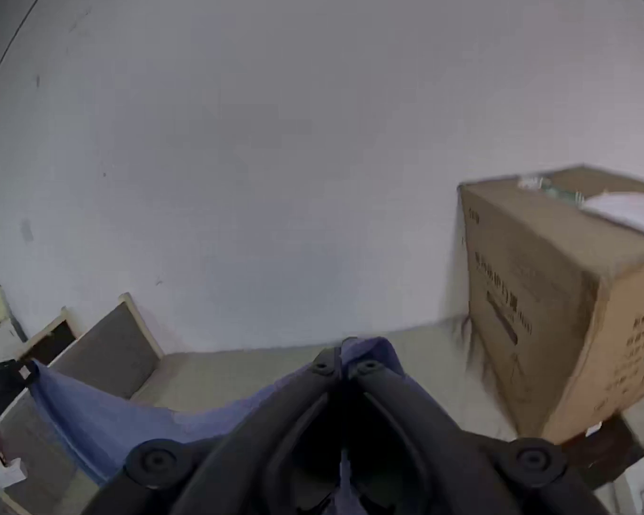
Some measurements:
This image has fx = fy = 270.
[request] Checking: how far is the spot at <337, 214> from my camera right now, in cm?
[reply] 84.9
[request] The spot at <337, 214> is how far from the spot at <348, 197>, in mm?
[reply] 67
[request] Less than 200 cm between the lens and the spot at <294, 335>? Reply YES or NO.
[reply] YES
